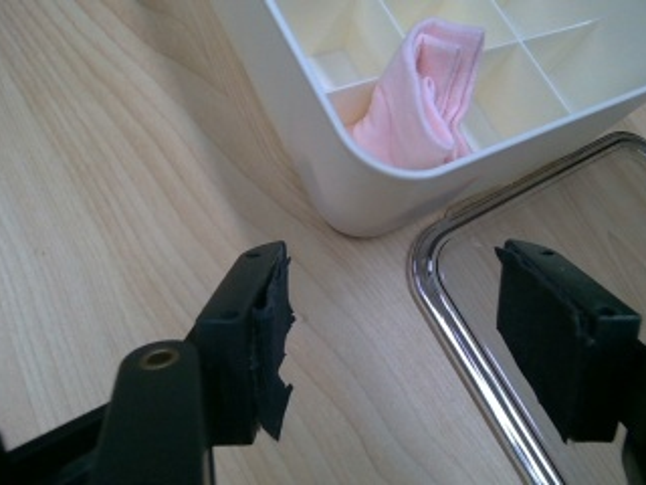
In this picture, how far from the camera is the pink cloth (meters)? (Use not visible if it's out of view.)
0.167 meters

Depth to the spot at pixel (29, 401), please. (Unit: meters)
0.172 meters

